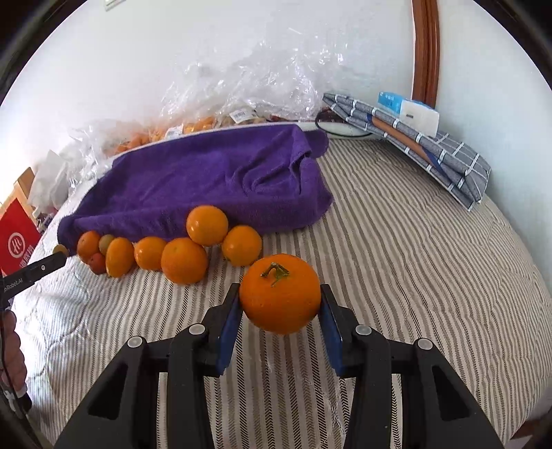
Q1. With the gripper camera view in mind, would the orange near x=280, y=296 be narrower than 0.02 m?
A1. no

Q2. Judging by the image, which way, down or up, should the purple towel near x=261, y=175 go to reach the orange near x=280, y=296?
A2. down

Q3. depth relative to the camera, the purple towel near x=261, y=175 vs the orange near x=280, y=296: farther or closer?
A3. farther

